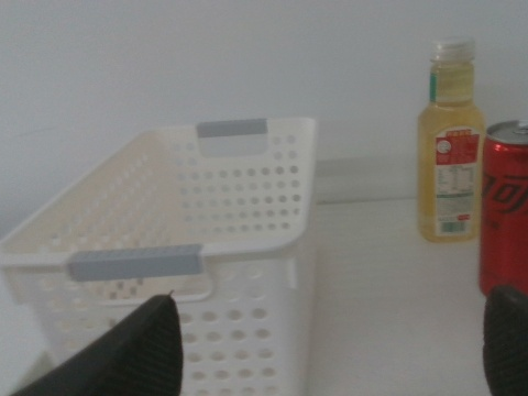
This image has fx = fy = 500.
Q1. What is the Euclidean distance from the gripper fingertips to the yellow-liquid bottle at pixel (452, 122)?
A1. Approximately 386 mm.

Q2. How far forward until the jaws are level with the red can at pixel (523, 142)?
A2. Approximately 245 mm.

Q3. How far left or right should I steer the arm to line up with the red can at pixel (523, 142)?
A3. 142 mm right.

